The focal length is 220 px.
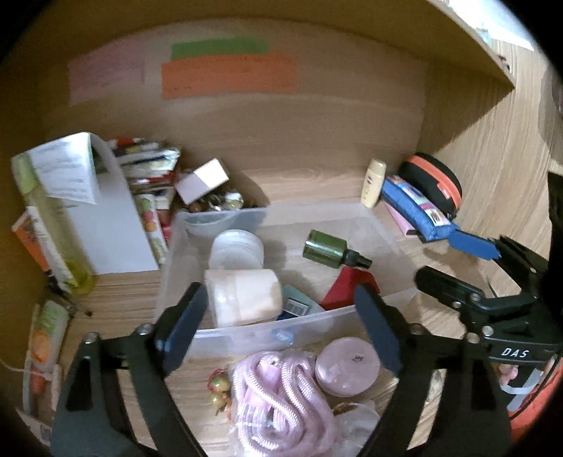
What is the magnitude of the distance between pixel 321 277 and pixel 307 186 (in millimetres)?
181

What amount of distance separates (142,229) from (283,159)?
239mm

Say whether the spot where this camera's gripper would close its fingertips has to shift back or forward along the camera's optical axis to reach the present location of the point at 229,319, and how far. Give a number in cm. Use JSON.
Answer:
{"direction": "forward", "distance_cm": 3.2}

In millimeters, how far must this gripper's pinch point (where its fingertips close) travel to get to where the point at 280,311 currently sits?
77

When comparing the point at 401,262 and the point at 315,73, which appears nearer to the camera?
the point at 401,262

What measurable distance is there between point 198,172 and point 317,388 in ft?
0.889

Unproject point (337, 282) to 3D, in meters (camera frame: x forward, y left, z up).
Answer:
(0.268, -0.071, -0.069)

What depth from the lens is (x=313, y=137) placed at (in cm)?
33.6

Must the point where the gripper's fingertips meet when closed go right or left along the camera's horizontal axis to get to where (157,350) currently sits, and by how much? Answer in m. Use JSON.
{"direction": "left", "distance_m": 0.045}

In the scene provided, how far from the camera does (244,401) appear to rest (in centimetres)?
13.2

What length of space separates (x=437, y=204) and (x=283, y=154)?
0.963 feet

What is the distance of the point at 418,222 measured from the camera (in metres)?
0.317

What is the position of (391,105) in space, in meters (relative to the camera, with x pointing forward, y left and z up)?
(0.326, -0.209, 0.236)

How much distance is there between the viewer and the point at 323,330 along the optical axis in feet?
0.592

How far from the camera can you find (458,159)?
0.300m

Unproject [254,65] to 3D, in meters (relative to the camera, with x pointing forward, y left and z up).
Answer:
(0.239, 0.039, 0.231)

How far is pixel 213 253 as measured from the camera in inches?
8.93

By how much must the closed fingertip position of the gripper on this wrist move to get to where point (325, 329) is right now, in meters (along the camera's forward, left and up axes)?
(0.047, -0.039, -0.055)

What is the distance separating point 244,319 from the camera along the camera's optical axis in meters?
0.169

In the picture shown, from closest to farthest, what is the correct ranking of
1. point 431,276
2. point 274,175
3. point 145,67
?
point 431,276 → point 145,67 → point 274,175

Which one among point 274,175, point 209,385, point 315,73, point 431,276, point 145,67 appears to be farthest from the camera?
point 274,175

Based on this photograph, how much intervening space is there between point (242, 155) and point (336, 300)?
247 millimetres

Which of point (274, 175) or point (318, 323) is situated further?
point (274, 175)

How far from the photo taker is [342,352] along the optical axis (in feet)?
0.546

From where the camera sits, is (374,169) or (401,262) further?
(374,169)

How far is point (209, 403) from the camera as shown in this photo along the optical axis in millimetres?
144

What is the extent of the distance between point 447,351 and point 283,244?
0.264 m
